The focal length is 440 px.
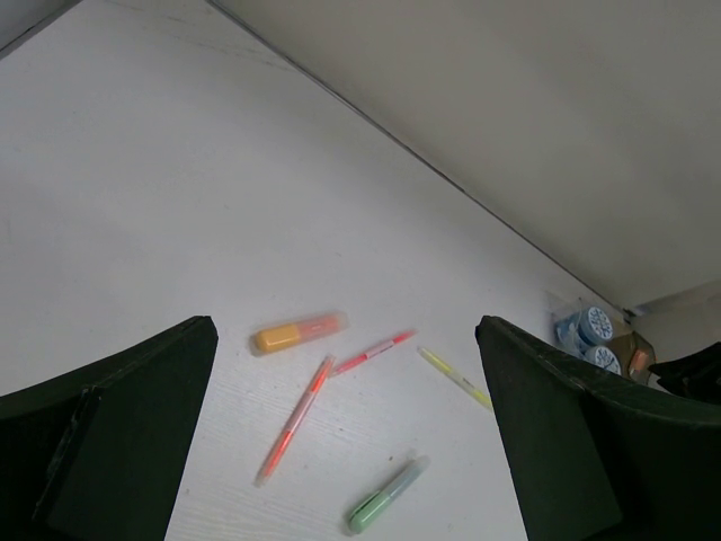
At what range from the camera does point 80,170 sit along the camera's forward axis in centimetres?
42.3

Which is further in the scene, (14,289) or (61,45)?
(61,45)

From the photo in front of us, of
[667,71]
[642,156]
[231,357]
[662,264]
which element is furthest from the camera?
[662,264]

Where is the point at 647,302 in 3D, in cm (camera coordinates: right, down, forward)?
(63.7, 5.8, 98.1)

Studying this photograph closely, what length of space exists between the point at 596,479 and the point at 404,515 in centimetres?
45.6

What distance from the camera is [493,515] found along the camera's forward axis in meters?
0.55

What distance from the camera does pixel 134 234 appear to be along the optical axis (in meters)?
0.43

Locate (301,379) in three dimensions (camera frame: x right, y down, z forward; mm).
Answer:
(-67, 109, 470)

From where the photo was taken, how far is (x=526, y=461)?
11.1 centimetres

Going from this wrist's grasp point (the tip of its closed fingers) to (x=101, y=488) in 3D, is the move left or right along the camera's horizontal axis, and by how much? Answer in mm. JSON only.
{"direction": "left", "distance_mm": 46}

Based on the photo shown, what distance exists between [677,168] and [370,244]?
0.52 m

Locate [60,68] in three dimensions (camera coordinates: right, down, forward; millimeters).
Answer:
(-316, -217, 454)

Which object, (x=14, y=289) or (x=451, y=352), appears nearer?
(x=14, y=289)

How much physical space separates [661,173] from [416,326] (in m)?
0.49

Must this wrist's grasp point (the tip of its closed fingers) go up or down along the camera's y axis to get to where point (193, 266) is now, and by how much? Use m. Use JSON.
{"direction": "up", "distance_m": 0.027}

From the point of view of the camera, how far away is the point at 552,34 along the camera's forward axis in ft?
1.92

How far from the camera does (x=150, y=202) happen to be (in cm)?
45.2

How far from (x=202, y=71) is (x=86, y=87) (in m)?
0.15

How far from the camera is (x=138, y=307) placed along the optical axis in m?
0.40

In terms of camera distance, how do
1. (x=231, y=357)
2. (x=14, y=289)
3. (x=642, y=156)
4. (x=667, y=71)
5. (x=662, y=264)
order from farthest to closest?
1. (x=662, y=264)
2. (x=642, y=156)
3. (x=667, y=71)
4. (x=231, y=357)
5. (x=14, y=289)

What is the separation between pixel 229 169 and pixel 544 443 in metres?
0.50

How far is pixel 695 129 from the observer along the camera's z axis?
2.107ft

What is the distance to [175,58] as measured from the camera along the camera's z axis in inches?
21.53

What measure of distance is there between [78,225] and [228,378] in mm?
197

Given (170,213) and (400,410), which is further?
(400,410)

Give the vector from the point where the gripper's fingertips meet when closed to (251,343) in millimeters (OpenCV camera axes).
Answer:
(-110, 52, 305)

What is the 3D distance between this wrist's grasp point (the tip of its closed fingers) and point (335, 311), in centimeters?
38.4
